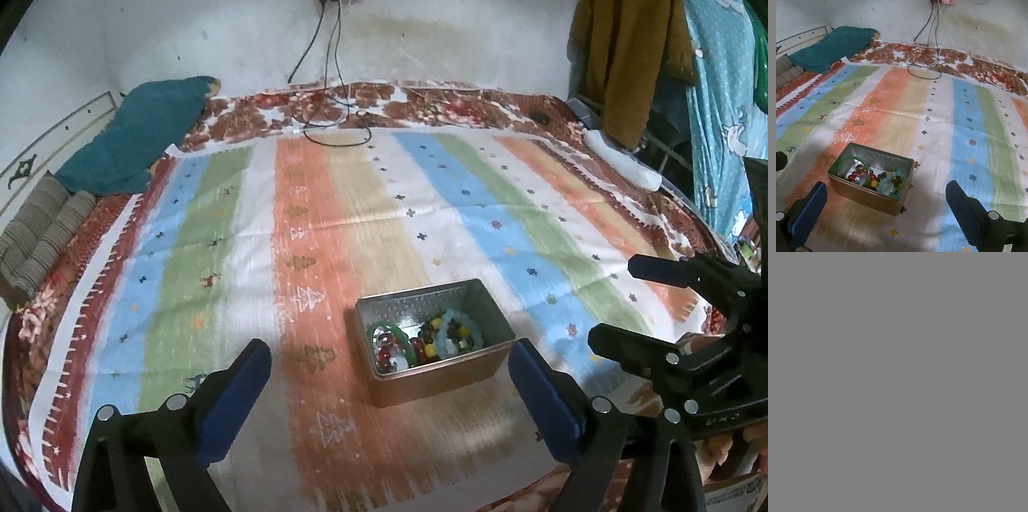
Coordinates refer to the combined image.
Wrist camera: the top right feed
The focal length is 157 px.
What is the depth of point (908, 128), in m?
0.437
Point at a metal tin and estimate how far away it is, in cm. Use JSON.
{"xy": [864, 197], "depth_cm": 25.5}
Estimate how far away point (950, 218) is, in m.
0.255
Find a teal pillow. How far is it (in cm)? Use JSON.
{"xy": [836, 45], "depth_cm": 82.3}
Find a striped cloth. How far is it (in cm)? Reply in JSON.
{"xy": [966, 128], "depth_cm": 43.2}
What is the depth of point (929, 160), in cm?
35.8
